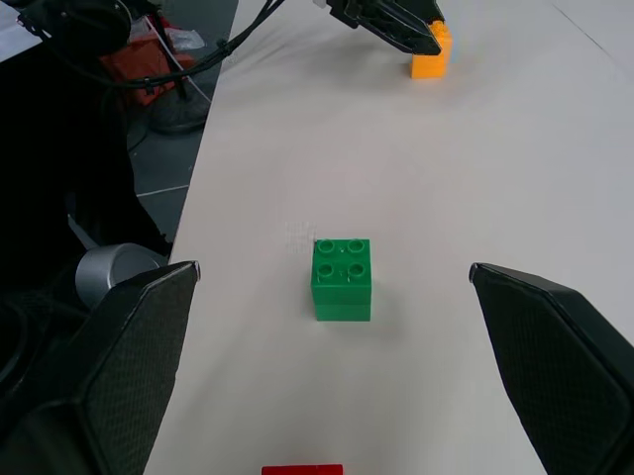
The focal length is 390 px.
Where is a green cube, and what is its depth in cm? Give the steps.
Pixel: (342, 271)
Edges: (341, 239), (341, 321)
Apparent size = 321 - 239 = 82 px
Physical size ≈ 4.5 cm
Distance from the camera = focal length × physical size / apparent size = 390 × 4.5 / 82 = 21.4 cm
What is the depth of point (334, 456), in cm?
17.0
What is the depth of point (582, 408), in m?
0.062
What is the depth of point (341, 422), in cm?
18.0
